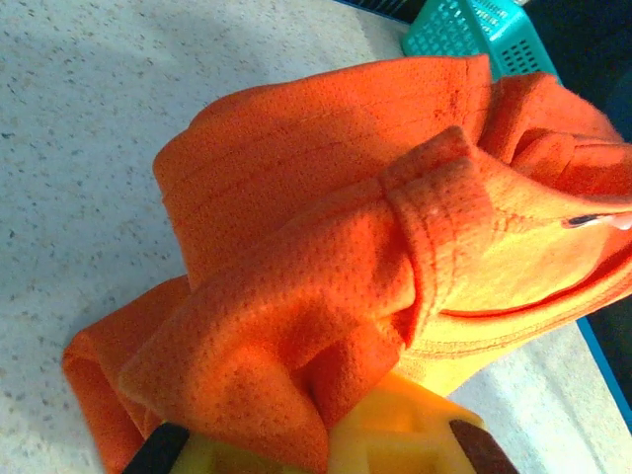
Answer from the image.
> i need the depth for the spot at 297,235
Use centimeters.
6.2 cm
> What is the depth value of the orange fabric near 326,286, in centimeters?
6.0 cm
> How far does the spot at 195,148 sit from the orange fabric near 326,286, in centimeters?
4.4 cm
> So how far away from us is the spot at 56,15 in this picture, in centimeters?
22.8 cm
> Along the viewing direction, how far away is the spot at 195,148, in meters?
0.082 m
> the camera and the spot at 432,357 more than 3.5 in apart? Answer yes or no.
Yes
